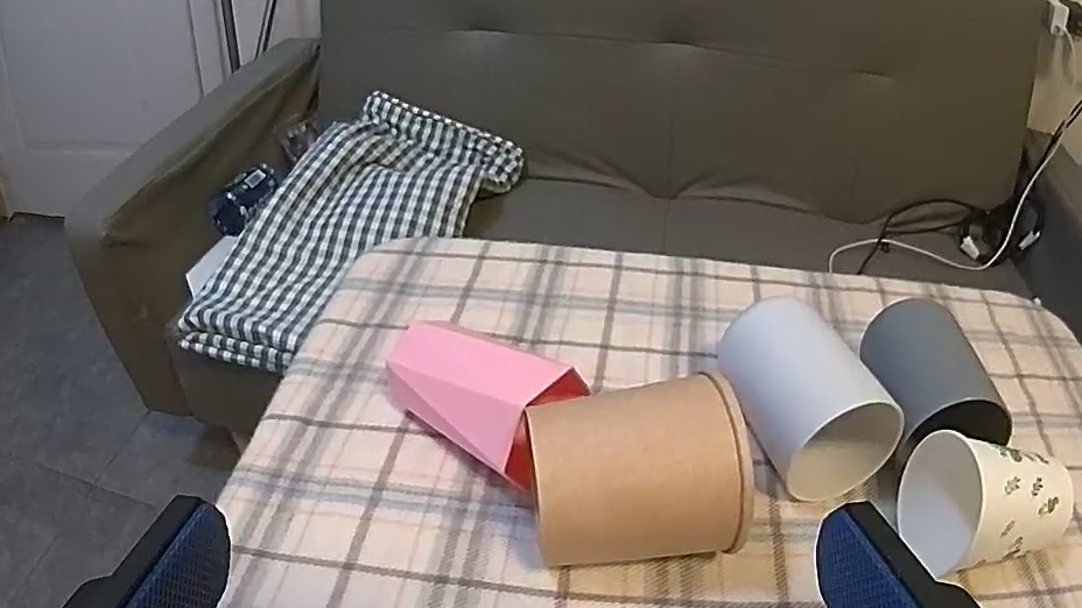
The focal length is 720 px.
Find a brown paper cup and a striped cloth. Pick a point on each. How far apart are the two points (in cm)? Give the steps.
Brown paper cup: pixel (641, 473), depth ≈ 28.4 cm
Striped cloth: pixel (388, 174), depth ≈ 97.2 cm
Offset in the image plane ≈ 33.9 cm
Depth offset = 97.2 - 28.4 = 68.8 cm
Distance = sqrt(offset in the image plane^2 + depth offset^2) = sqrt(33.9^2 + 68.8^2) = 76.7 cm
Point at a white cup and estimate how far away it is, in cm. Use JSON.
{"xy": [971, 504], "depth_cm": 28.7}
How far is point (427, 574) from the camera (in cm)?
31.6
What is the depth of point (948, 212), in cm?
99.5
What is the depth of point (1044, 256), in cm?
86.8
